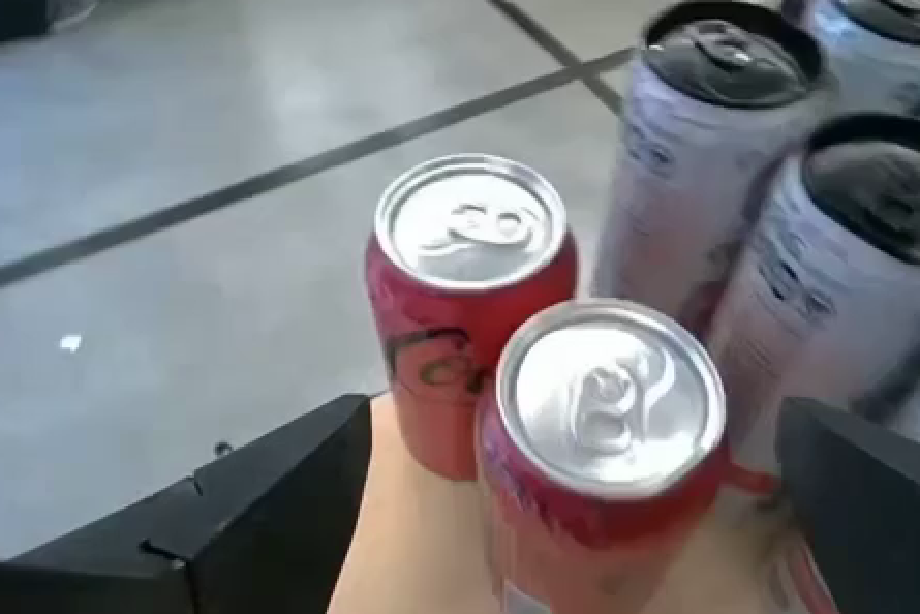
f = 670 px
Which side of centre would the black-topped can at pixel 900,19 appear on in a copy of this photo wrongly mirrored left-to-right once, left or right? Left.
If you guide a person sharing the camera's view toward the black-topped can at pixel 900,19 by clock directions, with 12 straight ahead, is it closer to 3 o'clock or 9 o'clock? 3 o'clock.
